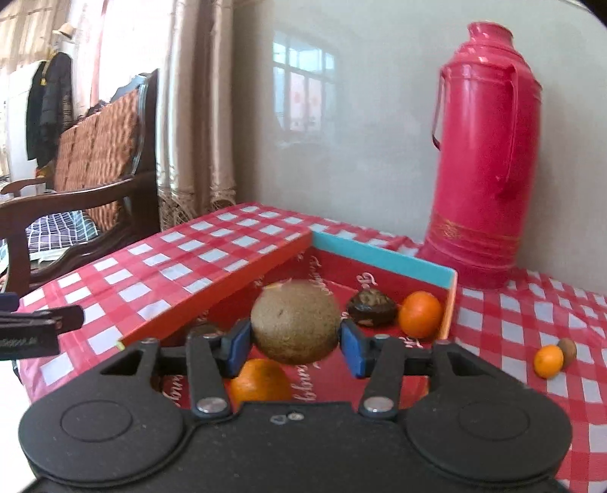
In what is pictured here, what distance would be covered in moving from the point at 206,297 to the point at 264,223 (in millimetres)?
315

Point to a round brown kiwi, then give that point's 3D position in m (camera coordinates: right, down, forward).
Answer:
(295, 321), at (0.000, 0.026, 0.112)

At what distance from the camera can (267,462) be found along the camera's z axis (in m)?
0.040

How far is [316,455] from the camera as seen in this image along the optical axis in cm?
4.2

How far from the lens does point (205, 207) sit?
657mm

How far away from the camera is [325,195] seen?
0.572 m

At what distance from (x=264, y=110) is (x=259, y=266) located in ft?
1.560

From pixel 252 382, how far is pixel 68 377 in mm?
171

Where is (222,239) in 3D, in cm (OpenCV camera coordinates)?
(-11.6, -2.7, 43.4)

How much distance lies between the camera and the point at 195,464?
0.125ft

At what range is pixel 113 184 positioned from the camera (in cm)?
58.5

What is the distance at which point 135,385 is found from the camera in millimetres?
58

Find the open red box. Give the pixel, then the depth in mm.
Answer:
(383, 256), 282 mm

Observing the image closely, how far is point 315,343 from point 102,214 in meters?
0.935

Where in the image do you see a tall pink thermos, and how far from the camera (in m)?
[488,159], 0.255 m

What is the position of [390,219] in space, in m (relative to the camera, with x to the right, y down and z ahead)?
(0.177, -0.070, 0.508)

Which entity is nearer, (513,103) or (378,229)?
(513,103)

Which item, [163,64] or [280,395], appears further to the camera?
[163,64]

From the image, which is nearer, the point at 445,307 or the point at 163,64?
the point at 445,307

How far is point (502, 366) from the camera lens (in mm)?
195

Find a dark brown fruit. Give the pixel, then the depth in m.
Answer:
(372, 307), 0.245 m
